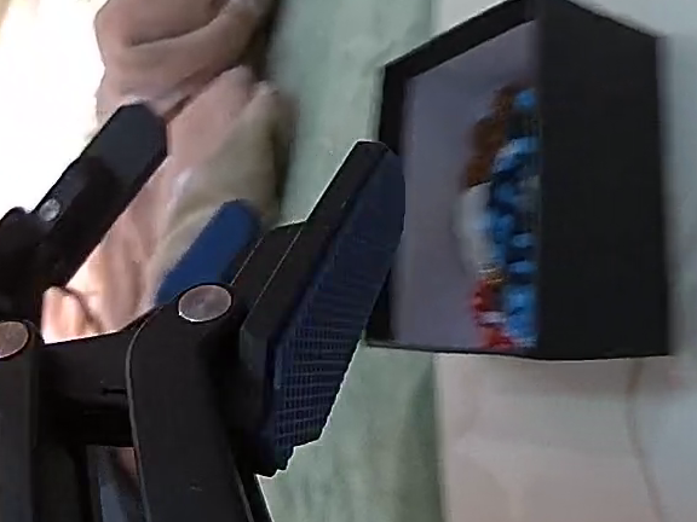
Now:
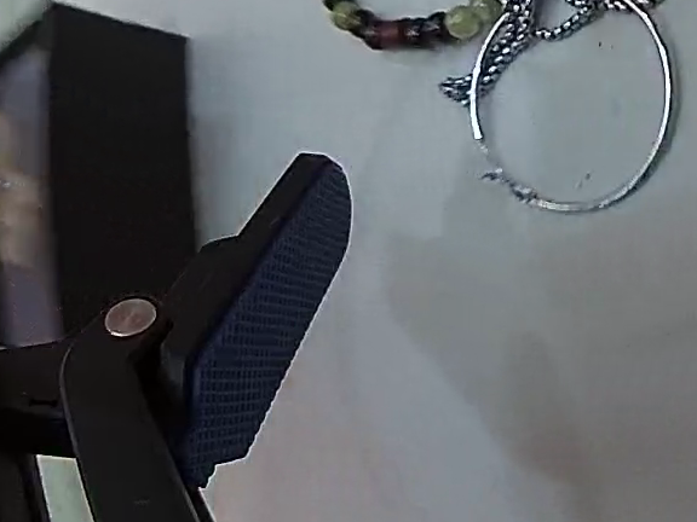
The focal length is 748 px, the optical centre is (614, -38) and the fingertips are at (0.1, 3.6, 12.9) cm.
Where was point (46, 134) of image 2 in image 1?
[535, 118]
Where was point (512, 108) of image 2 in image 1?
out of view
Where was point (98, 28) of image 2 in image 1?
[579, 18]
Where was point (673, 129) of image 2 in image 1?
out of view
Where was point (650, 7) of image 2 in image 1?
out of view
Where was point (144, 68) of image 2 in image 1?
[622, 59]
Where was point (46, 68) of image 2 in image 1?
[534, 52]
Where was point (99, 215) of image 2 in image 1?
[581, 203]
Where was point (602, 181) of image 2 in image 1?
out of view
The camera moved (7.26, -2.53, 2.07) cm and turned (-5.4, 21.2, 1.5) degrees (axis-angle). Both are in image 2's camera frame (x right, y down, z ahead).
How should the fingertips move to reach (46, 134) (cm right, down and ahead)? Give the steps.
Match in image 1: (535, 118)
Lens distortion: too large to triangulate
Estimated depth ≈ 17.4 cm
Right of the camera ≈ -17.2 cm
Down from the camera ≈ 5.2 cm
Offset = (right, down, depth) - fingertips = (-17.2, 5.2, 17.4) - (0.1, 3.6, 12.9) = (-17.3, 1.6, 4.5) cm
If I closed now, would that point be between the fingertips? no
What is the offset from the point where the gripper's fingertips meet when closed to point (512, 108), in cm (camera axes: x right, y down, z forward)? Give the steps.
Match in image 1: out of view, so can't triangulate
Estimated depth ≈ 16.8 cm
Right of the camera = (x - centre x) * depth / focal length = (512 - 614) * 16.8 / 748 = -2.3 cm
Down from the camera = (y - centre y) * depth / focal length = (108 - (-38)) * 16.8 / 748 = 3.3 cm
Offset = (right, down, depth) - fingertips = (-2.3, 3.3, 16.8) - (0.1, 3.6, 12.9) = (-2.4, -0.3, 3.9) cm
If I closed now, would that point be between the fingertips? no
